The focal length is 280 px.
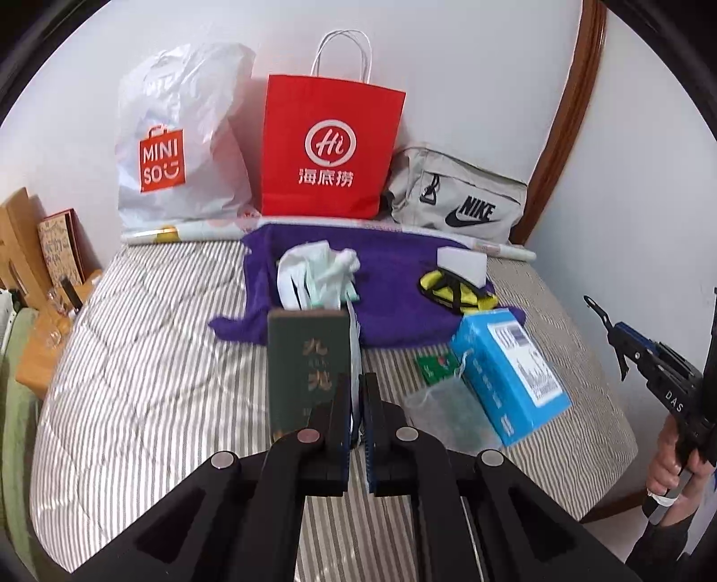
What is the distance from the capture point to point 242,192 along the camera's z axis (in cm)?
42.4

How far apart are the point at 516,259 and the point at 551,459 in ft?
1.573

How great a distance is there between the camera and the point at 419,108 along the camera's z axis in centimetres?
45.7

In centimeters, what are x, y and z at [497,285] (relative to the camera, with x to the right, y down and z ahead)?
(27.8, -4.9, 48.3)

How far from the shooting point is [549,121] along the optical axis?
0.475 m

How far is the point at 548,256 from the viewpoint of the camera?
646mm

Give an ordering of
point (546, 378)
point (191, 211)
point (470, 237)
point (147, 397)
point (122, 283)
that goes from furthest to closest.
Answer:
point (470, 237) > point (191, 211) > point (122, 283) > point (546, 378) > point (147, 397)

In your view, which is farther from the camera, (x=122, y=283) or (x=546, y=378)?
(x=122, y=283)

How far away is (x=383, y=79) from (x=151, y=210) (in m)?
0.491

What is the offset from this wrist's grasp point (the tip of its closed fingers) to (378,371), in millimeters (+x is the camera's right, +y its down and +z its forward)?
(27, 32, 167)

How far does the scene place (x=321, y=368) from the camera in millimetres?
213

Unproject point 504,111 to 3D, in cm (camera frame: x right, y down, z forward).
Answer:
(36.6, -48.5, 46.3)

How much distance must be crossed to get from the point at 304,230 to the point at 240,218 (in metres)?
0.110

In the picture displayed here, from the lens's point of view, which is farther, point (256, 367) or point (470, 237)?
point (470, 237)

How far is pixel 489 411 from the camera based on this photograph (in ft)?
0.892

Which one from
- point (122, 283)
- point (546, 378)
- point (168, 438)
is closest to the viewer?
point (168, 438)

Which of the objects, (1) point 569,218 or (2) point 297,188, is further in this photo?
(1) point 569,218

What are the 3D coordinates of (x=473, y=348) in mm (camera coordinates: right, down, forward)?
(136, 43, 294)

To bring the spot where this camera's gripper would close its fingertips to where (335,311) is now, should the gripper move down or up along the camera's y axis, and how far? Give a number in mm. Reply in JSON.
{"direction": "up", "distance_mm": 34}

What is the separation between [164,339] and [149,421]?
104 millimetres

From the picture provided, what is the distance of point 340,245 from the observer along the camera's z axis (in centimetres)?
43.2

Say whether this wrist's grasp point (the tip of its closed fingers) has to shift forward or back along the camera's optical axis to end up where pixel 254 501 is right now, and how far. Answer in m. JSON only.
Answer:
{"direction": "back", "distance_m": 0.083}

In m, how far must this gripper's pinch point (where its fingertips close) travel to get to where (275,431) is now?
0.084

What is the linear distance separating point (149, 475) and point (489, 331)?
1.255 ft

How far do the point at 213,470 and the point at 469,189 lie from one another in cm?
57.9

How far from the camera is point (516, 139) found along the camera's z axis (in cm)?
52.2

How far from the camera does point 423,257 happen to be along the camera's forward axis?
462 millimetres
